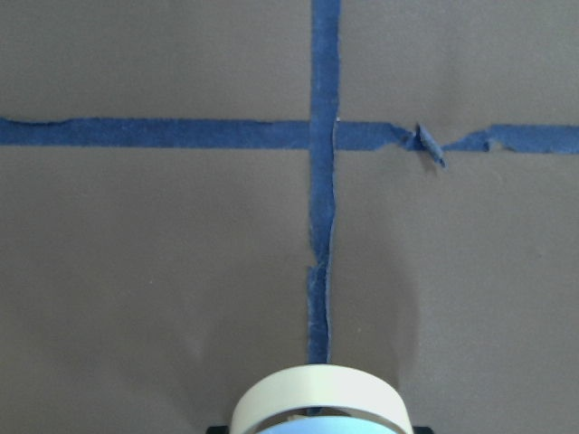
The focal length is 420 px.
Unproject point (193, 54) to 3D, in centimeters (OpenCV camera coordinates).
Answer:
(-3.3, -5.7, 14.5)

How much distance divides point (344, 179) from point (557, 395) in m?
0.12

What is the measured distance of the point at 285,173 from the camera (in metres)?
0.15

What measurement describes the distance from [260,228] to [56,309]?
0.08 meters

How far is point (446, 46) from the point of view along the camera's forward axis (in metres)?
0.15

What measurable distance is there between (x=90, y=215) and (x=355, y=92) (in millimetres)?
104

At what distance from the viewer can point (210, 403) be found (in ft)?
0.53

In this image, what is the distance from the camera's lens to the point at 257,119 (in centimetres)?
14.8

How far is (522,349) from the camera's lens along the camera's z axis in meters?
0.16

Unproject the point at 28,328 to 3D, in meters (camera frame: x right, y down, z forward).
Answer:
(-0.097, 0.041, 0.156)

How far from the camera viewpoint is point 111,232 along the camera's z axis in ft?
0.50

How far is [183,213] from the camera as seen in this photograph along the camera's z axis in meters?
0.15

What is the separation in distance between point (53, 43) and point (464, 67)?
5.60 inches

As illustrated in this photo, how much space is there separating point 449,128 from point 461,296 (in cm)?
6.2

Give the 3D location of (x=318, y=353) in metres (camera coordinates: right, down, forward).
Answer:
(0.011, 0.051, 0.159)

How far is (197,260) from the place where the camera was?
154mm

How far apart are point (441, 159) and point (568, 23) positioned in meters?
0.06

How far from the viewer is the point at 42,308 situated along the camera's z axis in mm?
155
